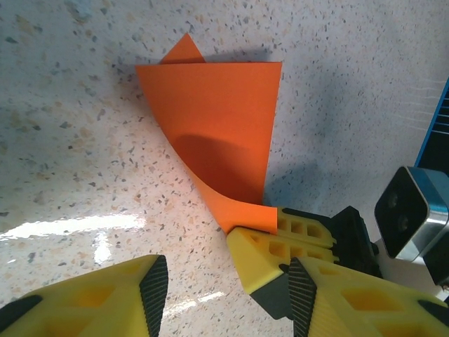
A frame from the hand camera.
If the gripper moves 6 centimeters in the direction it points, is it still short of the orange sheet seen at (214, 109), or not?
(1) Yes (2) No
1
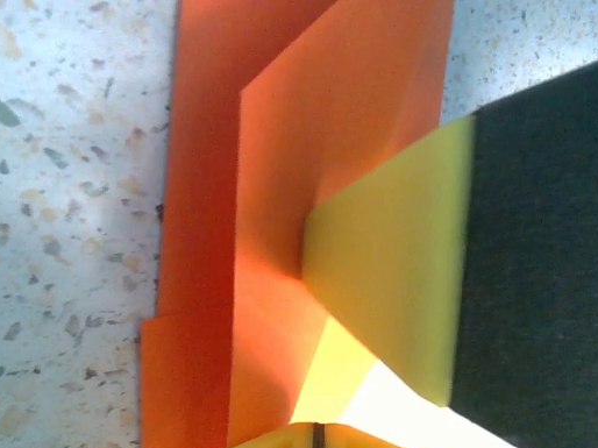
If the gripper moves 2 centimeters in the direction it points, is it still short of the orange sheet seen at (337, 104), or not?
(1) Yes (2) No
1
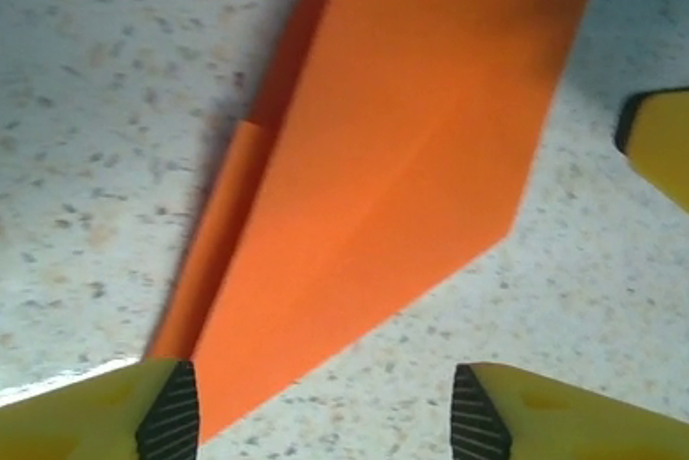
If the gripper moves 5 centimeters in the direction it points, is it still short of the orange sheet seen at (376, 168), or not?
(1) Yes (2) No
1
